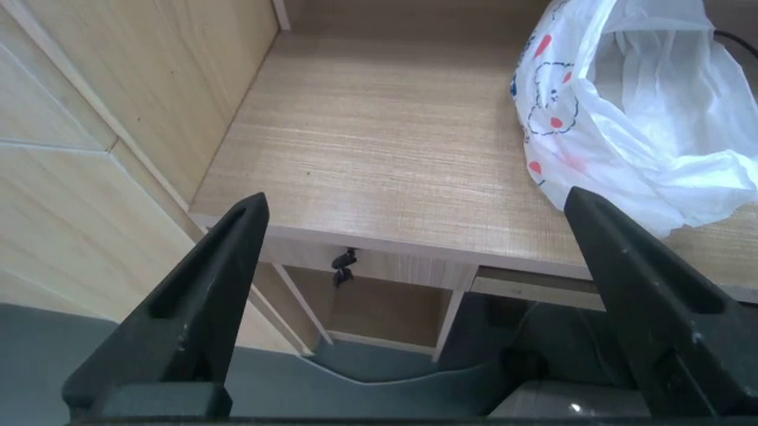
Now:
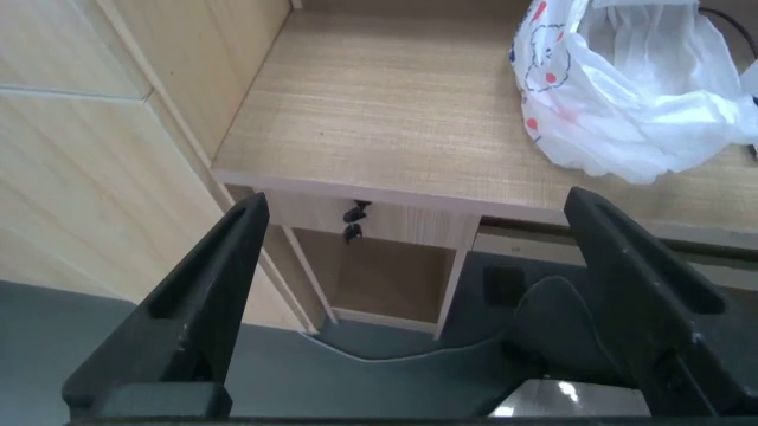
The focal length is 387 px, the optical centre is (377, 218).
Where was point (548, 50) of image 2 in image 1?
[554, 91]
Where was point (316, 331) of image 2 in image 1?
[311, 353]
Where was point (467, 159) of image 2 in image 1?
[464, 203]
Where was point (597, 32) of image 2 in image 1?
[604, 59]
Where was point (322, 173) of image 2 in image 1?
[308, 219]
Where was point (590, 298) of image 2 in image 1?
[593, 318]
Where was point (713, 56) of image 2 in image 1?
[731, 90]
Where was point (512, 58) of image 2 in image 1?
[513, 91]
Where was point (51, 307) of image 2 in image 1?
[39, 325]
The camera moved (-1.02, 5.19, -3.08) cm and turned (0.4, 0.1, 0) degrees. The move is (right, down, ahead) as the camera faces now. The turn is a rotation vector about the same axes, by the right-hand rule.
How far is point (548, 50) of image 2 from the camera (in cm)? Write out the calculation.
Same point in image 1: (554, 91)
Lens distortion: small
With the camera's turn undone = (554, 91) rotated by (-0.4, -0.1, 0) degrees = (553, 94)
Shift in y = 94 - 50 = 44 px
Pixels from centre = 94 - 218 = -124 px
Depth = (focal length × move down - pixels from centre × move ahead) / shift = (387 × 5.19 - (-124) × (-3.08)) / 44 = (2008.53 - 381.92) / 44 = 1626.61 / 44 = 37.0 cm
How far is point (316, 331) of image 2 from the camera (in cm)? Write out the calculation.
Same point in image 1: (311, 353)
Lens distortion: small
With the camera's turn undone = (311, 353) rotated by (-0.4, -0.1, 0) degrees = (310, 356)
Shift in y = 356 - 331 = 25 px
Pixels from centre = 356 - 218 = 138 px
Depth = (focal length × move down - pixels from centre × move ahead) / shift = (387 × 5.19 - 138 × (-3.08)) / 25 = (2008.53 - (-425.04)) / 25 = 2433.57 / 25 = 97.3 cm
